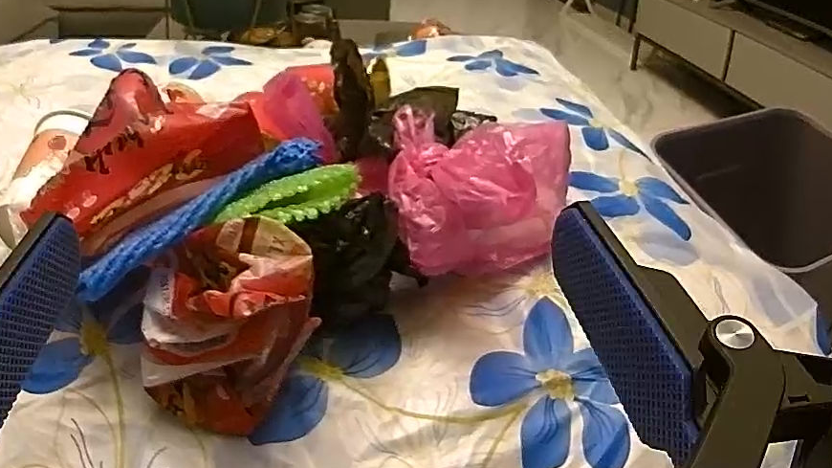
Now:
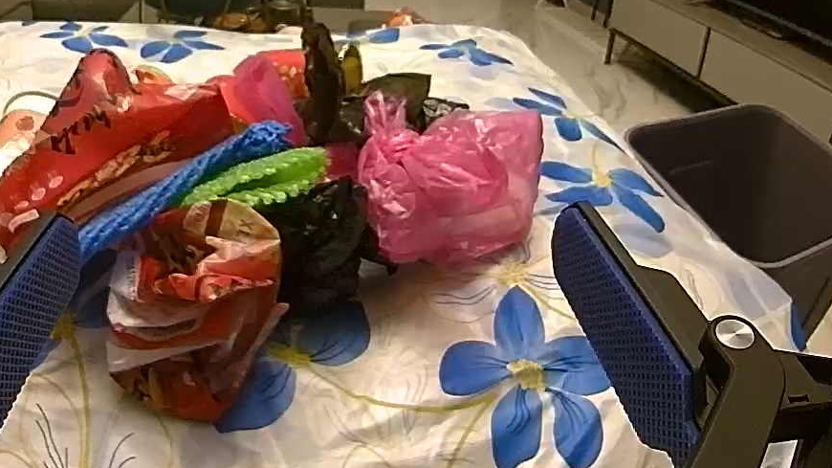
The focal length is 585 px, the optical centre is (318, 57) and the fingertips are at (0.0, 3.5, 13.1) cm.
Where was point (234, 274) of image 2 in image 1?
[267, 290]
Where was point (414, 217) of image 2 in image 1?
[445, 230]
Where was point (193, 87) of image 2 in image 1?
[224, 106]
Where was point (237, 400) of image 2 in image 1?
[270, 413]
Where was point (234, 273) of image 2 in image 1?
[267, 289]
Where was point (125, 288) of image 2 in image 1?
[159, 305]
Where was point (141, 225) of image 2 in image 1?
[174, 242]
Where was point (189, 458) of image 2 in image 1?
out of view
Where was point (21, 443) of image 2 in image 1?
[56, 457]
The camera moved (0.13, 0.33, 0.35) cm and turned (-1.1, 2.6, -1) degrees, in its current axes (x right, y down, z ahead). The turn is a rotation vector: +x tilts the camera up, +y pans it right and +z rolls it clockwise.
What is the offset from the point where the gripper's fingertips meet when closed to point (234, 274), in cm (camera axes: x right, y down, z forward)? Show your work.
Same point in image 1: (267, 290)
Lens distortion: small
With the camera's turn undone = (267, 290) rotated by (1.1, -2.6, 1) degrees = (237, 277)
Disparity in x = 237 − 234 = 3 px, too small to triangulate
Estimated depth ≈ 21.4 cm
Right of the camera ≈ -3.2 cm
Down from the camera ≈ 8.4 cm
From the fingertips = (right, down, depth) − fingertips = (-3.2, 8.4, 21.4) − (0.0, 3.5, 13.1) = (-3.2, 4.9, 8.3) cm
Would the fingertips close on that exact spot? no
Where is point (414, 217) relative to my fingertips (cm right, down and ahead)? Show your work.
Same point in image 1: (445, 230)
Lens distortion: small
With the camera's turn undone = (445, 230) rotated by (1.1, -2.6, 1) degrees = (414, 218)
Disparity in y = 218 − 217 = 1 px, too small to triangulate
Estimated depth ≈ 27.9 cm
Right of the camera ≈ 4.8 cm
Down from the camera ≈ 7.9 cm
From the fingertips = (right, down, depth) − fingertips = (4.8, 7.9, 27.9) − (0.0, 3.5, 13.1) = (4.8, 4.4, 14.8) cm
Would the fingertips close on that exact spot? no
